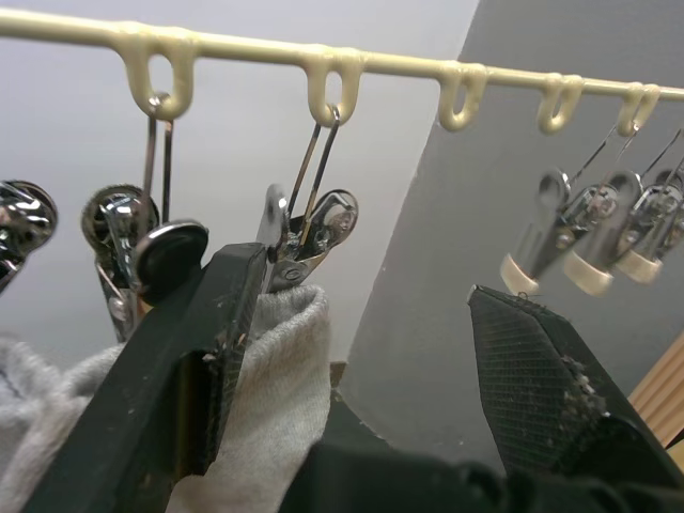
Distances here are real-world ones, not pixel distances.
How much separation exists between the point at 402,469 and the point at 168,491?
3.7cm

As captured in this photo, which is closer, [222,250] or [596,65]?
[222,250]

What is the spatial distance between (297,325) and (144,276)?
0.143 ft

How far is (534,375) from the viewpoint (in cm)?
7.5

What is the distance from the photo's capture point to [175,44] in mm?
97

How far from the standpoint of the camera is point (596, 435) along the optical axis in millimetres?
62

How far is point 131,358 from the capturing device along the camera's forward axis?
0.202ft

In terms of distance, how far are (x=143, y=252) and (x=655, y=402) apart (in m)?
0.507

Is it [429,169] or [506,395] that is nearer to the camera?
[506,395]

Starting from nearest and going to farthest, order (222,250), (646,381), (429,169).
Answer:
1. (222,250)
2. (646,381)
3. (429,169)

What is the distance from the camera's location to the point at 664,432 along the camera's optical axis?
0.385 meters

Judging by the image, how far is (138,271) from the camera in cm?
7.7

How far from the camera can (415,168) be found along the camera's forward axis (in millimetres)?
980

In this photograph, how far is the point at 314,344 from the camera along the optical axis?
0.384ft

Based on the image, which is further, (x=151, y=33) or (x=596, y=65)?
(x=596, y=65)

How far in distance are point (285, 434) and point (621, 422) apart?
83 millimetres

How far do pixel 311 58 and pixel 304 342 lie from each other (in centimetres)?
7.2

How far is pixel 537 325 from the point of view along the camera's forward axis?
7.8 cm

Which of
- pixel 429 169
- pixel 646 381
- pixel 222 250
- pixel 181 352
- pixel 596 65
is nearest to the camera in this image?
pixel 181 352

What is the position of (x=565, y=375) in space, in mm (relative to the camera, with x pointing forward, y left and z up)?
(68, -37, -20)

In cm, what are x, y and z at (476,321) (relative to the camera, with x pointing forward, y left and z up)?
(10.1, -3.3, -1.6)

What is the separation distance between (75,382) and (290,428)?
0.056m

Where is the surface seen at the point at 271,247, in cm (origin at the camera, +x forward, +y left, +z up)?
(10.9, 1.8, 0.2)
